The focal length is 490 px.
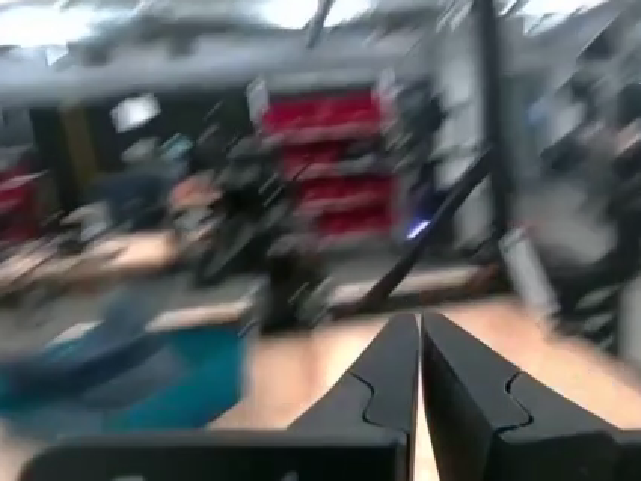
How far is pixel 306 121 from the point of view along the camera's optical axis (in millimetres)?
5024

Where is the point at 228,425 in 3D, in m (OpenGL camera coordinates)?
(-0.097, -0.199, -0.530)

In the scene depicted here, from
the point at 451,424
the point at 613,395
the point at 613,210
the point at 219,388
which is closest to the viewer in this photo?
the point at 451,424

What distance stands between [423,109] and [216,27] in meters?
2.16

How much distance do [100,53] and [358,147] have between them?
256.8cm

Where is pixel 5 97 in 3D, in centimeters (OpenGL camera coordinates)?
(-276.0, 126.1, -463.7)

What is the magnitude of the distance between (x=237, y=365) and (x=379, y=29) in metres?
4.94

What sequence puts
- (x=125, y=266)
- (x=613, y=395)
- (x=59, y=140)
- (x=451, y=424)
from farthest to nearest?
(x=59, y=140) > (x=125, y=266) > (x=613, y=395) > (x=451, y=424)

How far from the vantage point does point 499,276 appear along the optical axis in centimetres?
80.0

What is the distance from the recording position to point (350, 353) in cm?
67.4

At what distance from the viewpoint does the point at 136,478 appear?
3.6 centimetres

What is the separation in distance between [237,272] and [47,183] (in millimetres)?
4869

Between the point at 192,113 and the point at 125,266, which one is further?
the point at 192,113

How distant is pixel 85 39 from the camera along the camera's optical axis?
15.655ft

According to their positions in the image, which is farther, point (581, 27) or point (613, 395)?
point (581, 27)

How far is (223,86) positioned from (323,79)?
98.2 centimetres

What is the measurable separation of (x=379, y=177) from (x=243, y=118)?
4.850 ft

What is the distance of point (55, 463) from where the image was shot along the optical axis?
0.118 feet

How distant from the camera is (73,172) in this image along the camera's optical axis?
486.5cm

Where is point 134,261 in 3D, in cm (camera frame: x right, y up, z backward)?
(-74.3, -8.7, -206.3)

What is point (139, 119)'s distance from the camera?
4939 mm

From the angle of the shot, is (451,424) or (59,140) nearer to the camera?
(451,424)

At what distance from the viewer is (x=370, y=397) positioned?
0.07 m
